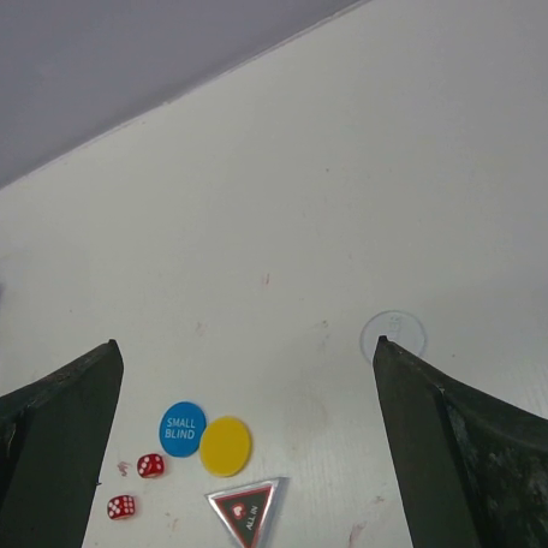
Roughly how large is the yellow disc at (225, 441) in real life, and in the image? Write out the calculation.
Actual span ≈ 5.0 cm
Edges: (219, 476), (231, 417)
Apparent span = √((231 − 219)² + (476 − 417)²) = 60 px
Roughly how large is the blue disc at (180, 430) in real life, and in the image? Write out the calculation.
Actual span ≈ 4.8 cm
Edges: (173, 454), (190, 403)
Apparent span = √((190 − 173)² + (454 − 403)²) = 54 px
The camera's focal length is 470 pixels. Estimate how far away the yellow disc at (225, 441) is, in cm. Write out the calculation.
Distance from the camera = focal length × actual span / apparent span = 470 × 5.0 / 60 = 39.2 cm
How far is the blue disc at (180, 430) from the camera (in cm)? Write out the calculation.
Distance from the camera = focal length × actual span / apparent span = 470 × 4.8 / 54 = 41.8 cm
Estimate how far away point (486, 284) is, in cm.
36.2
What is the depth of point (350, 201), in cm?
45.0
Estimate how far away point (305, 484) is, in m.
0.37
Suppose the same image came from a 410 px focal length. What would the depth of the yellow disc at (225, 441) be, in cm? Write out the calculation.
Distance from the camera = focal length × actual span / apparent span = 410 × 5.0 / 60 = 34.2 cm
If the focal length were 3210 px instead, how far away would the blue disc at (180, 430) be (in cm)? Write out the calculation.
Distance from the camera = focal length × actual span / apparent span = 3210 × 4.8 / 54 = 285.3 cm
